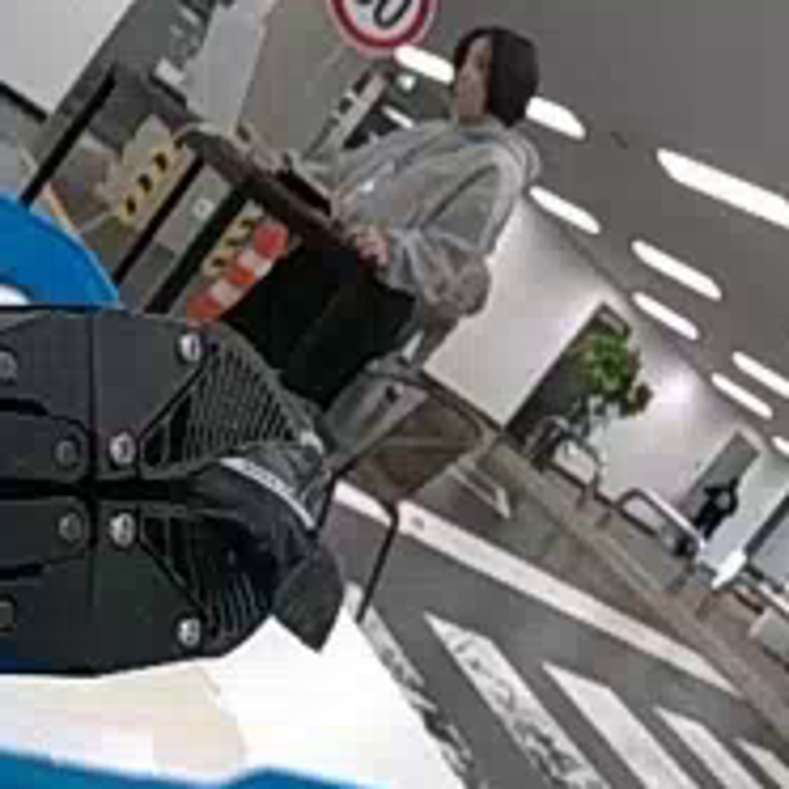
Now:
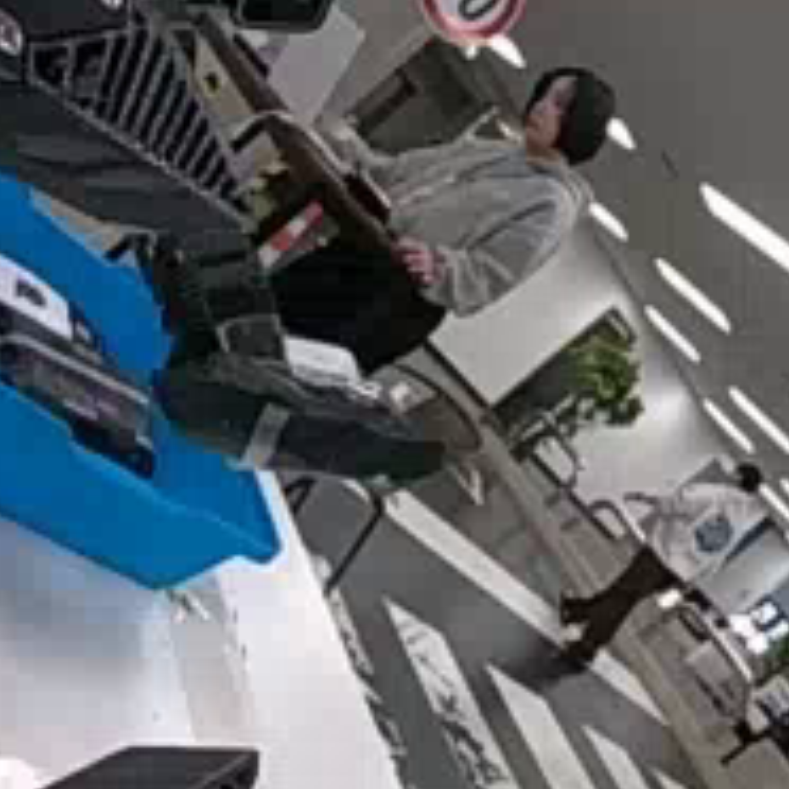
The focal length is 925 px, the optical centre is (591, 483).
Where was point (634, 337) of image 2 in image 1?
[629, 328]
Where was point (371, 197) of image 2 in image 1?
[306, 188]
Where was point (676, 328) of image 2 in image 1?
[668, 308]
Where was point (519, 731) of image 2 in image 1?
[588, 720]
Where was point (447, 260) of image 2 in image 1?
[400, 242]
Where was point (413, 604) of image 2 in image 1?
[456, 616]
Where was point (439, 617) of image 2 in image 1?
[485, 625]
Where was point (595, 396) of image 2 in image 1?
[602, 391]
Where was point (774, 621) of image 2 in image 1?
out of view
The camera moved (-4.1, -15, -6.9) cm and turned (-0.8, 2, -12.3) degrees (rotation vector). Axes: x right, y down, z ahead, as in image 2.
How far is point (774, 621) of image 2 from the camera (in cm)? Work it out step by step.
In image 1: out of view, so can't triangulate
Depth by eye ≈ 704.4 cm
